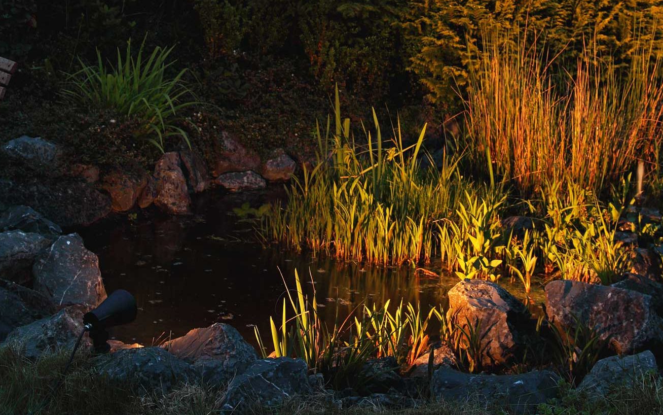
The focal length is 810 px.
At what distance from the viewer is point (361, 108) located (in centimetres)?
940

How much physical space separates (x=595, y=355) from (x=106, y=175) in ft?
14.5

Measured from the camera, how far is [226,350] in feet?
11.5

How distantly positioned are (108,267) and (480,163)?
11.5 feet

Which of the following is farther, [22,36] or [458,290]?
[22,36]

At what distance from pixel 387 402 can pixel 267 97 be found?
598cm

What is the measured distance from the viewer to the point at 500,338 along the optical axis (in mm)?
4158

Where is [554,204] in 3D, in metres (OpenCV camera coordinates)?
(1.70, -0.02, 6.14)

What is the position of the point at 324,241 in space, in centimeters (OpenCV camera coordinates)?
(-6, 26, 615)

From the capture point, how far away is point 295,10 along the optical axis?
9.50 meters

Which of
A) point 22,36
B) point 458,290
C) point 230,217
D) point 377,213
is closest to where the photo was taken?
point 458,290

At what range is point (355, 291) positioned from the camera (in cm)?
526

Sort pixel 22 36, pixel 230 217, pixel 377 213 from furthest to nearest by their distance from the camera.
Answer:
pixel 22 36 → pixel 230 217 → pixel 377 213

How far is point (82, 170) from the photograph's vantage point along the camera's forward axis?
22.1 ft

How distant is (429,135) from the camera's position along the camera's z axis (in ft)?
30.3

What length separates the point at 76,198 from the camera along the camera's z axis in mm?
6555

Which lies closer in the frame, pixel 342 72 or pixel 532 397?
pixel 532 397

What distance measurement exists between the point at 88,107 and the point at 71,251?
2688 mm

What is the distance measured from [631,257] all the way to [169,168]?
4.00 metres

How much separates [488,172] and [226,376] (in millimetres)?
4481

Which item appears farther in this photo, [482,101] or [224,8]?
[224,8]

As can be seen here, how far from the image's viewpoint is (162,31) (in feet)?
31.5

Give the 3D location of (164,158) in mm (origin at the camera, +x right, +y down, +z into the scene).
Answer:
(-1514, -449, 7346)
